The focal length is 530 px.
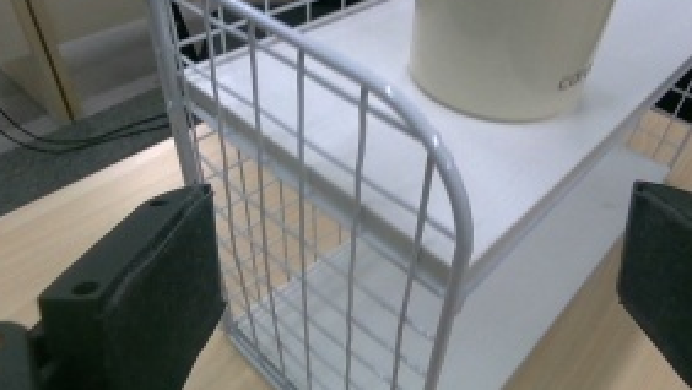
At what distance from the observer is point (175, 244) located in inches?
3.18

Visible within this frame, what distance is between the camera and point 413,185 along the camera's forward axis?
18.0 cm

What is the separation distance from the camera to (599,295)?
0.398 meters

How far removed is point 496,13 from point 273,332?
0.827 feet

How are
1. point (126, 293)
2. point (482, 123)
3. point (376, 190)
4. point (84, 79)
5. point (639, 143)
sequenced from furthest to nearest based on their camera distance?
1. point (84, 79)
2. point (639, 143)
3. point (482, 123)
4. point (376, 190)
5. point (126, 293)

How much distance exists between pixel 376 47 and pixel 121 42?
1580 mm

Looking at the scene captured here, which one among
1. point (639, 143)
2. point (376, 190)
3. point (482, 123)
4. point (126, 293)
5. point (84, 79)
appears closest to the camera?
point (126, 293)

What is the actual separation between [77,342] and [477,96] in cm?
16.9

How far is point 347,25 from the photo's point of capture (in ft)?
0.871

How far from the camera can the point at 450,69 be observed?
0.200 metres

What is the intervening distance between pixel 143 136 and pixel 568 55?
1.545 m

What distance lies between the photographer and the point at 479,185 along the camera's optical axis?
0.181 meters

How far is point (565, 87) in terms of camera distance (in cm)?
20.0

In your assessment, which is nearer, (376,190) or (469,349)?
(376,190)

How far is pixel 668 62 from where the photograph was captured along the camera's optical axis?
252 mm

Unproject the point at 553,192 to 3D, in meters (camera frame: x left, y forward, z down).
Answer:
(-0.074, 0.186, -0.001)

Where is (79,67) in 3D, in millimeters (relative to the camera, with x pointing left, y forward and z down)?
(789, 1590, -380)

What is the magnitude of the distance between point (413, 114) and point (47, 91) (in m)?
1.669

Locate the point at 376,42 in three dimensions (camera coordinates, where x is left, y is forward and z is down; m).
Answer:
(-0.015, 0.253, -0.073)

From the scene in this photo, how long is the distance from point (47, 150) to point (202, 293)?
1.635 meters

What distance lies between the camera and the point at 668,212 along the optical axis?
81mm

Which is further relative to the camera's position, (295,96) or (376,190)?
(295,96)
